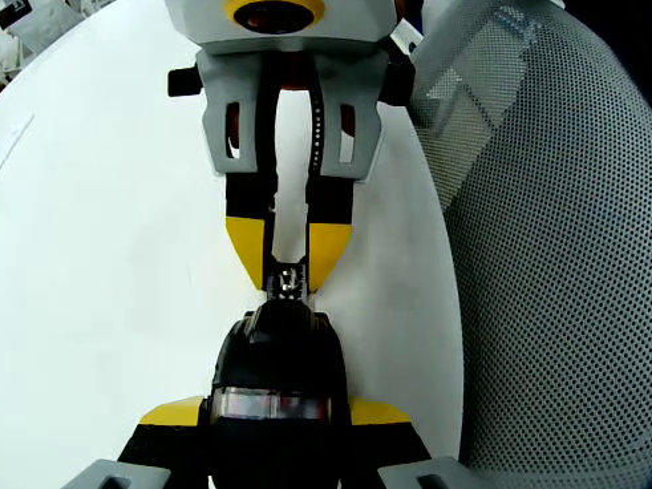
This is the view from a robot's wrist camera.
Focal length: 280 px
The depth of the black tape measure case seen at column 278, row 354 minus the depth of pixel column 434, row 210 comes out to -128 mm.
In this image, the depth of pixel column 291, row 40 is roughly 92 mm.
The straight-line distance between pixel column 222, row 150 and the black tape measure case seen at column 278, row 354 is 99 mm.
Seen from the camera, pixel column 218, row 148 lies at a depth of 127 mm.
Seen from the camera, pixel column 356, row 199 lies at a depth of 203 mm.
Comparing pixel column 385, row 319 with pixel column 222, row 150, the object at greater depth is pixel column 385, row 319.
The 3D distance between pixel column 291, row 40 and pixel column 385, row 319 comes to 154 mm.
